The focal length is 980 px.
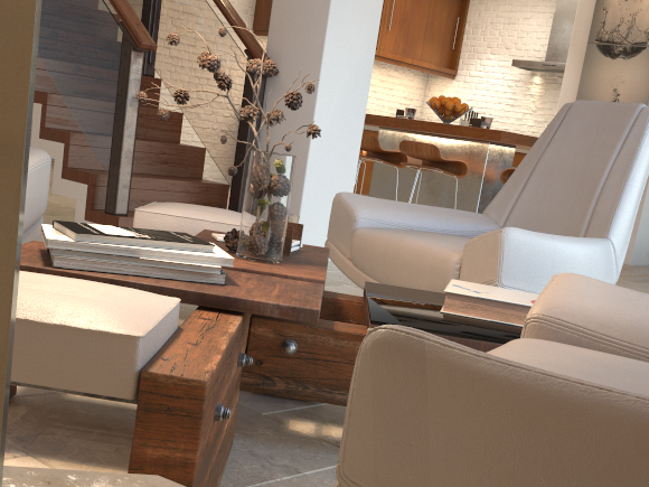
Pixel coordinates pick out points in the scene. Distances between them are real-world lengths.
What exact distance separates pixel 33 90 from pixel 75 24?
5342 mm

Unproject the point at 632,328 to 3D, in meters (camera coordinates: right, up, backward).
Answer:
(0.54, -0.15, -1.74)

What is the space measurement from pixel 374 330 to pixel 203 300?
935mm

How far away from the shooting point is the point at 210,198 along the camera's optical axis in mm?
5877

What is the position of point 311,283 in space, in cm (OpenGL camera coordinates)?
(-3, -10, -229)

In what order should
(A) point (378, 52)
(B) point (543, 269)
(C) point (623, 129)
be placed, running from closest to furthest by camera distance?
1. (B) point (543, 269)
2. (C) point (623, 129)
3. (A) point (378, 52)

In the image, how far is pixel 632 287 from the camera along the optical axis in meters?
6.93

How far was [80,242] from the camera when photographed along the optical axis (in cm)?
199

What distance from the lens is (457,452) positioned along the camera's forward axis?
3.31ft

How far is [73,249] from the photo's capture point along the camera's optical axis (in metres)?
2.00

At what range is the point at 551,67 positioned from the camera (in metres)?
11.8

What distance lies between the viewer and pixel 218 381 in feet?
5.21

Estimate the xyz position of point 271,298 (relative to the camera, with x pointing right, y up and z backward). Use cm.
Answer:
(-11, -11, -201)

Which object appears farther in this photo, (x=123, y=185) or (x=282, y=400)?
(x=123, y=185)

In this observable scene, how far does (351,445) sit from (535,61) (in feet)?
37.2

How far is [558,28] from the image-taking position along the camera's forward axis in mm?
11895

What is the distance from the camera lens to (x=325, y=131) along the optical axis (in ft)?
18.5

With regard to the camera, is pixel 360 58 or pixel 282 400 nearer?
pixel 282 400

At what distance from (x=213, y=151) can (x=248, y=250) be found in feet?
11.7

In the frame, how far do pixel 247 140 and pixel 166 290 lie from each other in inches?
152

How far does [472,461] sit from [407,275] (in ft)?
7.68

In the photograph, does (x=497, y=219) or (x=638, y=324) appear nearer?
(x=638, y=324)

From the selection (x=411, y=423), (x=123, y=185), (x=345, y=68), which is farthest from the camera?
(x=345, y=68)
